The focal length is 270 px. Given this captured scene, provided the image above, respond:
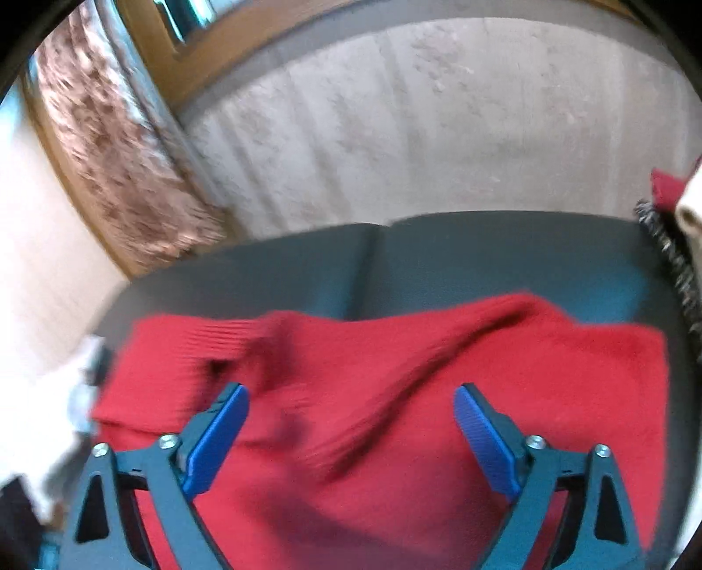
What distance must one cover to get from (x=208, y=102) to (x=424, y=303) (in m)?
0.583

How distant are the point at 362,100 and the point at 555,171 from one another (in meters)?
0.349

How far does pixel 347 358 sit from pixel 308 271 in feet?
0.495

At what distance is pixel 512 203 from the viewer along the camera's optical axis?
405mm

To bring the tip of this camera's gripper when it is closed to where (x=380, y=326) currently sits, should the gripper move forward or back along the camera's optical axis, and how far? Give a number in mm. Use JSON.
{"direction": "forward", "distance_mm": 37}

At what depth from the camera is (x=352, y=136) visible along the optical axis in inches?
16.09

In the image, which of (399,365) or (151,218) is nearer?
(399,365)

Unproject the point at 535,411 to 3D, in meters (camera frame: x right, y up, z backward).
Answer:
(0.086, -0.050, -0.098)

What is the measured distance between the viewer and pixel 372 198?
19.82 inches

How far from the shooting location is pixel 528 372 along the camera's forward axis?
11.6cm

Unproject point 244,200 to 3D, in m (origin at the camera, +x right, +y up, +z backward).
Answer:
(-0.265, 0.258, -0.592)

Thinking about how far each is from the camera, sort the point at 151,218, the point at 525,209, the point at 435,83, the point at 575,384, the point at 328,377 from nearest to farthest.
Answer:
the point at 575,384 → the point at 328,377 → the point at 435,83 → the point at 525,209 → the point at 151,218

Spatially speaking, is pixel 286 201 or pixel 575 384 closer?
pixel 575 384

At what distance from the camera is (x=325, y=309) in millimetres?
241

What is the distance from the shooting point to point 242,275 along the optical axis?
0.332 meters

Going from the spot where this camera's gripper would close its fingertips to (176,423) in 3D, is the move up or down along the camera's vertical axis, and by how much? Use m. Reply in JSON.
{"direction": "down", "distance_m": 0.048}

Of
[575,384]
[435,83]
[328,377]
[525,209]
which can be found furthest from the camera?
[525,209]

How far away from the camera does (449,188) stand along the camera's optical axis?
434 mm

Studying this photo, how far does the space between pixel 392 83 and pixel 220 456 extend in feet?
1.565

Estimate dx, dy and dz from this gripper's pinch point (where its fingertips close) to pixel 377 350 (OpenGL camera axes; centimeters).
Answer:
(1.3, 1.1, -2.2)

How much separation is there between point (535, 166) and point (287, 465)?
0.514 metres

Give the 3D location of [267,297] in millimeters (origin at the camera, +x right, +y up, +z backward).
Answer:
(-91, 9, -282)

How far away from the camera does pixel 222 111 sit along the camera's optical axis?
40.3 centimetres

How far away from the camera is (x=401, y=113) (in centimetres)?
35.1

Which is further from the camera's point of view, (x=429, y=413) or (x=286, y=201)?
(x=286, y=201)

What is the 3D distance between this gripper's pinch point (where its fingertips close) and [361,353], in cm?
2.8

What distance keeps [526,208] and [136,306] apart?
0.804 m
